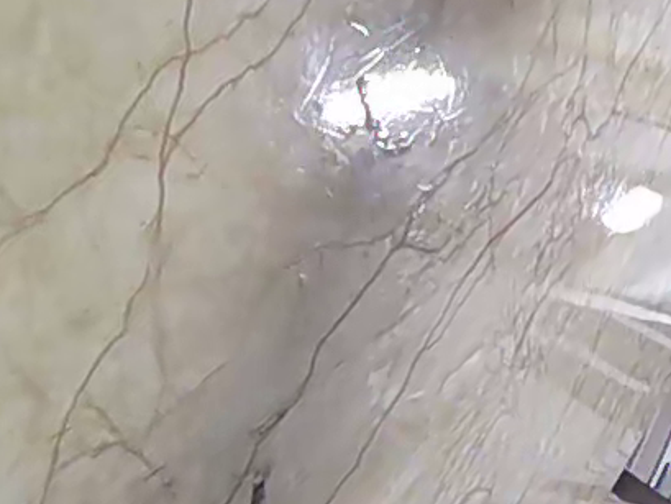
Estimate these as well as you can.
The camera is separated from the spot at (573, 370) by 62.5 centimetres.
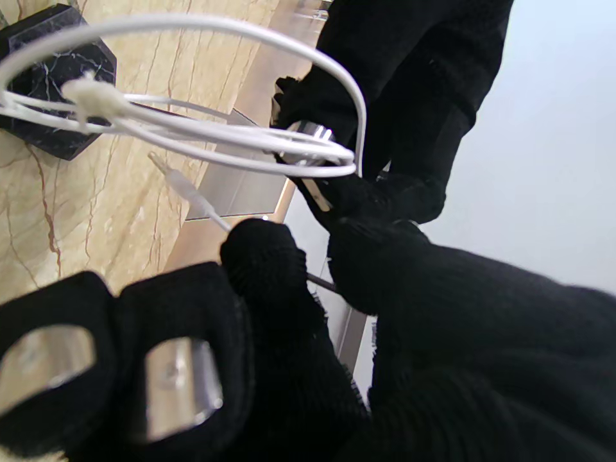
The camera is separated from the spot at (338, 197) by 10.8 centimetres.
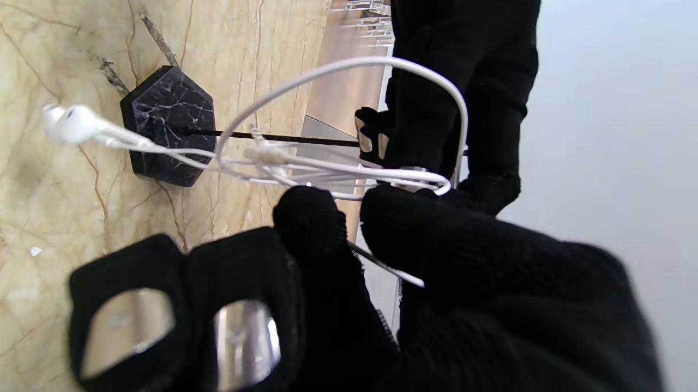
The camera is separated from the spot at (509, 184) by 13.2 centimetres.
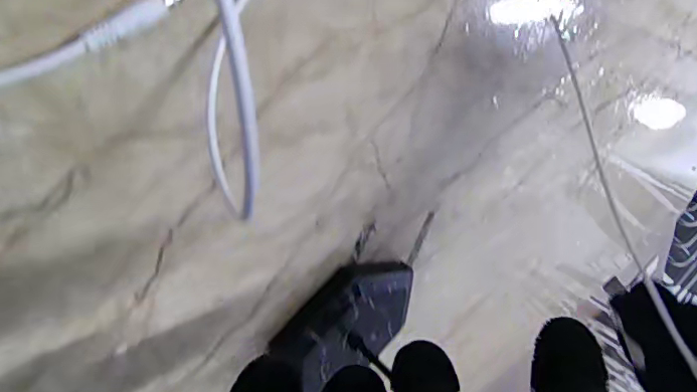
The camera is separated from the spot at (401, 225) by 29.7 centimetres.
